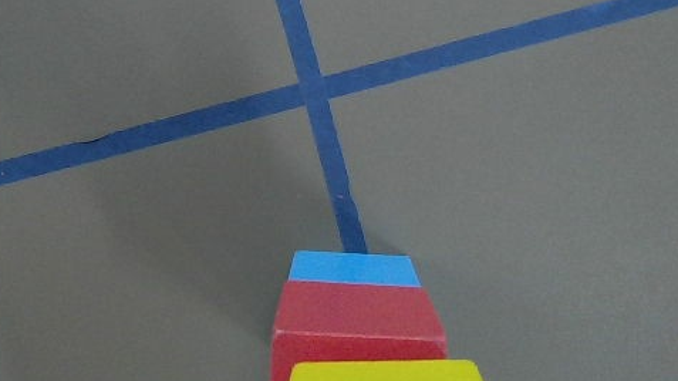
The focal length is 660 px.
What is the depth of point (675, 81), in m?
0.283
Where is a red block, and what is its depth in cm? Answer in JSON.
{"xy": [329, 322], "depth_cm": 20.6}
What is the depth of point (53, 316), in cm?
28.5
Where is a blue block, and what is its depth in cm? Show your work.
Location: (321, 267)
Endpoints: (292, 265), (416, 271)
Size in pixels = √((416 - 292)² + (271 - 265)²) = 124 px
Actual size ≈ 4.8 cm
Distance = focal length · actual size / size in pixels = 660 · 4.8 / 124 = 25.5 cm
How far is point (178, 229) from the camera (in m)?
0.283
